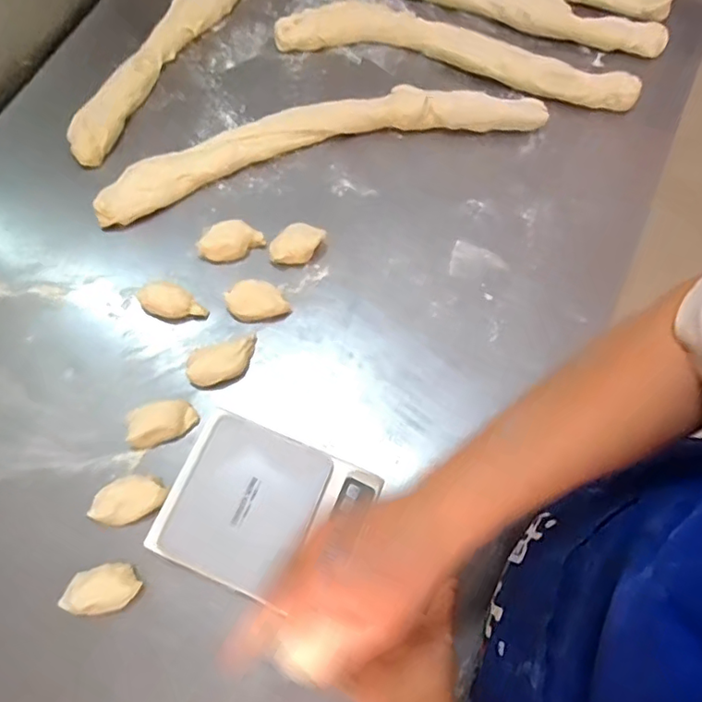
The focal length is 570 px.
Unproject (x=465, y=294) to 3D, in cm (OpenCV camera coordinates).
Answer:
(13.2, -6.6, 65.4)

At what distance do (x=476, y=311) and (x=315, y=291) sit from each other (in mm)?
185

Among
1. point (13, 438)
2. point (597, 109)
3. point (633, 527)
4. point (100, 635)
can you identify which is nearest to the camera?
point (633, 527)

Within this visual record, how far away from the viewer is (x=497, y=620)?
45.3 cm

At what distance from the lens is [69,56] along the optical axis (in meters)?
0.796

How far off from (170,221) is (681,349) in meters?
0.554

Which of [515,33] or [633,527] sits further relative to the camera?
[515,33]

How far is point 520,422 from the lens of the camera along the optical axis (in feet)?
1.252

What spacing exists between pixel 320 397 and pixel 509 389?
20.7 cm

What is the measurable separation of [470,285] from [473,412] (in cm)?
14.8

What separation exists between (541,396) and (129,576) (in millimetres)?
411

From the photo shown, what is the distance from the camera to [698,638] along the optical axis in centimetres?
20.7

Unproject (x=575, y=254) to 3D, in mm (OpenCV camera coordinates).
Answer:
(266, -114, 670)

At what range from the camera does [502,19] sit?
791 mm

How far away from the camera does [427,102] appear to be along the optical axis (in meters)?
0.708

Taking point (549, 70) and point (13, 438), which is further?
point (549, 70)

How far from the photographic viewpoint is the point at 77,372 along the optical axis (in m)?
0.614

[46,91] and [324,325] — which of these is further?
[46,91]

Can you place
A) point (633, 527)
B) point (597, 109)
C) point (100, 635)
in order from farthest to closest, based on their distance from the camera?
1. point (597, 109)
2. point (100, 635)
3. point (633, 527)

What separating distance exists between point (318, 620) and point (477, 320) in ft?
1.293

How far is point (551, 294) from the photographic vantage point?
0.653 metres

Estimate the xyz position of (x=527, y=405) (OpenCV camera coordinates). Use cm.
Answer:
(11.9, 3.6, 38.2)

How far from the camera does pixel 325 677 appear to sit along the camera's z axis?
13.30 inches
